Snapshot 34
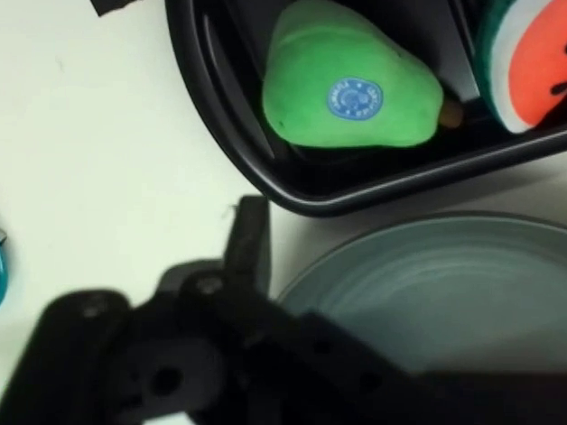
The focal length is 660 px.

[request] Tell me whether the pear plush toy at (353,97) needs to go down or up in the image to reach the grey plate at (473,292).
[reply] down
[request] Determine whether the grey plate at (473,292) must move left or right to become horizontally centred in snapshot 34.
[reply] left
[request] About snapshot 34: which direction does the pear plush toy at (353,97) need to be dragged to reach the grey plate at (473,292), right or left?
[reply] right
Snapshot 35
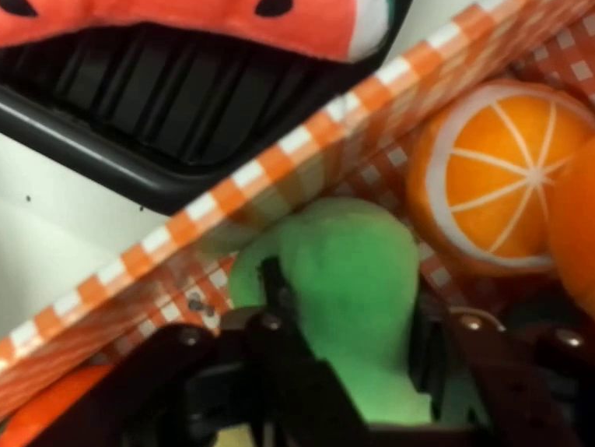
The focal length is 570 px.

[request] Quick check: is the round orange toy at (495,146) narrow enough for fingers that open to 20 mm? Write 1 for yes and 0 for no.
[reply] 0
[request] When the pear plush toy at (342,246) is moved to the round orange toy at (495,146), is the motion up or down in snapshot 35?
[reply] up
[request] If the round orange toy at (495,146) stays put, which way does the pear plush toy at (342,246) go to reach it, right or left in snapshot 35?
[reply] right
